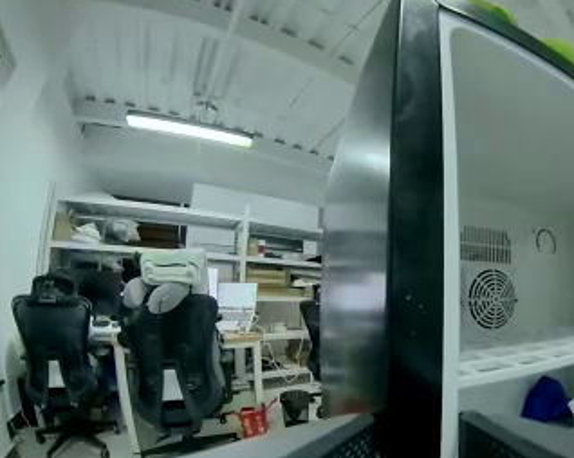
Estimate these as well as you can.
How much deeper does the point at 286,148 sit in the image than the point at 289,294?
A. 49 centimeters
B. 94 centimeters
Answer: A. 49 centimeters
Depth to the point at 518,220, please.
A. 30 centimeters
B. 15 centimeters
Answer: A. 30 centimeters
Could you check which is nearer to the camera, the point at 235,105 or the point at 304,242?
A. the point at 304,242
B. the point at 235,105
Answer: B. the point at 235,105
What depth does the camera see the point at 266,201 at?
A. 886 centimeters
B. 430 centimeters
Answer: B. 430 centimeters
